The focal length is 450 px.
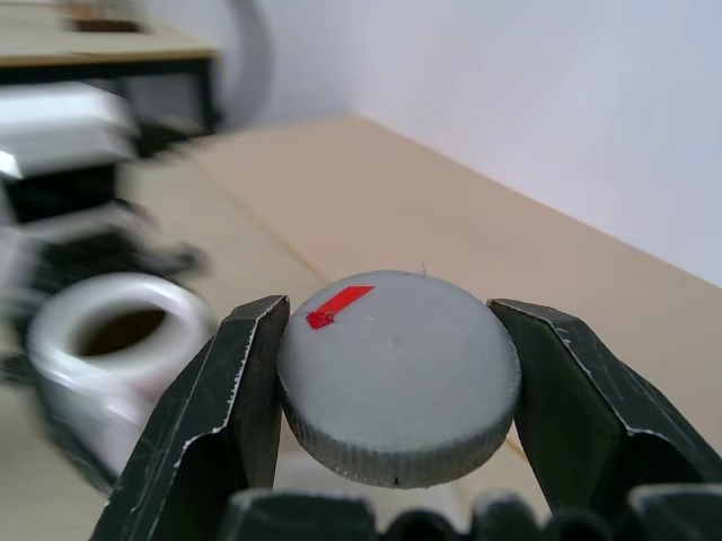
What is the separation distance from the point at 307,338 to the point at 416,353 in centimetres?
2.2

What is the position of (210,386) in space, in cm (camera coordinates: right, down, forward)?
(-2.1, 1.7, 6.5)

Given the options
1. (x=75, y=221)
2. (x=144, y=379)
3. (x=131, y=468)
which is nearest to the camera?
(x=131, y=468)

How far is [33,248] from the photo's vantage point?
0.165 meters

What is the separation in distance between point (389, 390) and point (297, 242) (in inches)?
17.72

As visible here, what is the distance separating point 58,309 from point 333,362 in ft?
0.339

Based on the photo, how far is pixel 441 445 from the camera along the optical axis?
0.071 meters

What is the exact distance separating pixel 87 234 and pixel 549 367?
172 mm

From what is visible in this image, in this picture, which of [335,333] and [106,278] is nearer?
[335,333]

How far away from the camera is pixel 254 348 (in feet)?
0.241

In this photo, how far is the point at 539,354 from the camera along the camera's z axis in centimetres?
7.9

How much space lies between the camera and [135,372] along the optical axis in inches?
4.76

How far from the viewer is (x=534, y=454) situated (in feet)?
0.266

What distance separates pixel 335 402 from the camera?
0.077 m

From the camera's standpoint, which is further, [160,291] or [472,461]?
[160,291]

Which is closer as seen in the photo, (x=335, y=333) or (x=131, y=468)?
(x=131, y=468)

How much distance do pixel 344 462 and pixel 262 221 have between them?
49.8 centimetres

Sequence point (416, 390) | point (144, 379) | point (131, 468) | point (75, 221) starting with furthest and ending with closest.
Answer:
point (75, 221)
point (144, 379)
point (416, 390)
point (131, 468)

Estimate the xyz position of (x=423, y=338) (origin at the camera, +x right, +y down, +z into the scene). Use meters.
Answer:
(0.013, 0.013, 0.088)

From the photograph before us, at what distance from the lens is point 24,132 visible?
0.440ft

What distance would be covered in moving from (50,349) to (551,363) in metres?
0.129

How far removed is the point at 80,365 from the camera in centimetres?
12.2

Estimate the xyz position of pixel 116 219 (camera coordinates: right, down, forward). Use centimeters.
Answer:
(-9.7, -2.1, 17.9)
